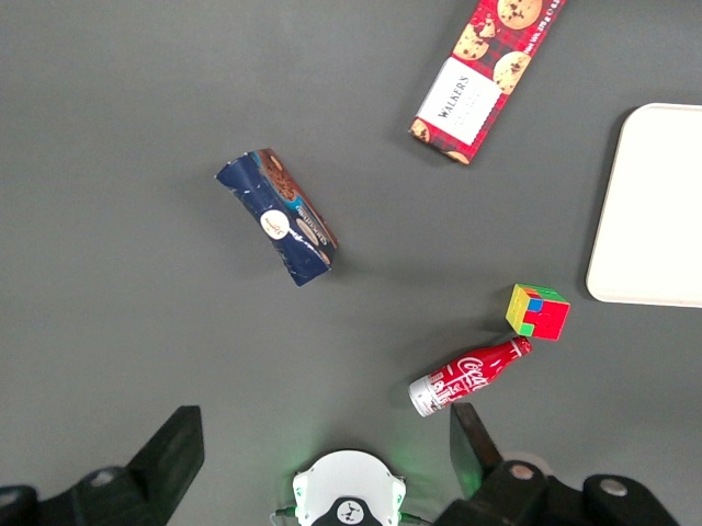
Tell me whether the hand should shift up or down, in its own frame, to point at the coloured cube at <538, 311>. Down
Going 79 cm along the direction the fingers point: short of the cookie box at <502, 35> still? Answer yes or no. No
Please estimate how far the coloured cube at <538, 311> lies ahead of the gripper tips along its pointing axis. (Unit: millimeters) Around 341 mm
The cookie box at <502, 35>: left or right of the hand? Right
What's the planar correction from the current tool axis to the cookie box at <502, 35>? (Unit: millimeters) Right 168 mm / up 244 mm
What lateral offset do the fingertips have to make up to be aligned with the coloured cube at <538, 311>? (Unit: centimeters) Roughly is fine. Right 24 cm
